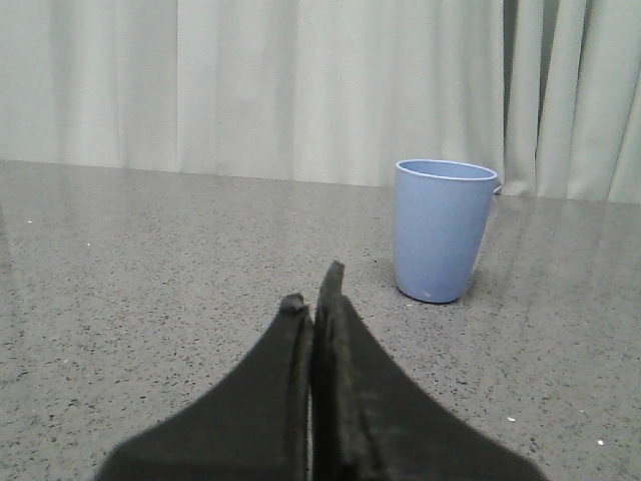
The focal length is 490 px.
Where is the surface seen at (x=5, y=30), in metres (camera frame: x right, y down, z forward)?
(-0.467, -0.278, 0.731)

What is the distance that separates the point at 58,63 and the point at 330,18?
415 millimetres

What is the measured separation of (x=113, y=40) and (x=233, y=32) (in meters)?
0.179

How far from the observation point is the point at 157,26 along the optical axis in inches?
28.50

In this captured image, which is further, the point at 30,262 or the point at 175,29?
the point at 175,29

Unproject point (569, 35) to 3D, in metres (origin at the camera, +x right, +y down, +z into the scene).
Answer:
(0.367, -0.271, 0.734)

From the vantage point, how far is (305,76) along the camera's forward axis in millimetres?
755

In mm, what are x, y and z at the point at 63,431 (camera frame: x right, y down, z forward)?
(-123, 102, 236)

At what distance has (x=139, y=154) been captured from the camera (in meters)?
0.784

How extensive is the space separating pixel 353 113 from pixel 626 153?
1.451 ft

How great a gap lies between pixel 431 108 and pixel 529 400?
0.555 m

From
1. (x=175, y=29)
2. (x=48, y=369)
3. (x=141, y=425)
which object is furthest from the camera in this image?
(x=175, y=29)

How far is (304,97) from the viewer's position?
765 mm

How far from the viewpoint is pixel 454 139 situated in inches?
30.88

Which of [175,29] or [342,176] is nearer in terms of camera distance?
[175,29]

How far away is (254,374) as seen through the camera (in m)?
0.082

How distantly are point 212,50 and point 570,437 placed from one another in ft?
2.181

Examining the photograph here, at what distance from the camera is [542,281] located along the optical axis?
1.516ft

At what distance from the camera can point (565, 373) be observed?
0.314 metres

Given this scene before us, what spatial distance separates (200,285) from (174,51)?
466mm

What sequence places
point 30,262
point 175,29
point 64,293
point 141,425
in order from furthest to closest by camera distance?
point 175,29, point 30,262, point 64,293, point 141,425

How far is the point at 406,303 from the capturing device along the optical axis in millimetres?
396

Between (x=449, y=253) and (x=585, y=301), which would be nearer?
(x=449, y=253)
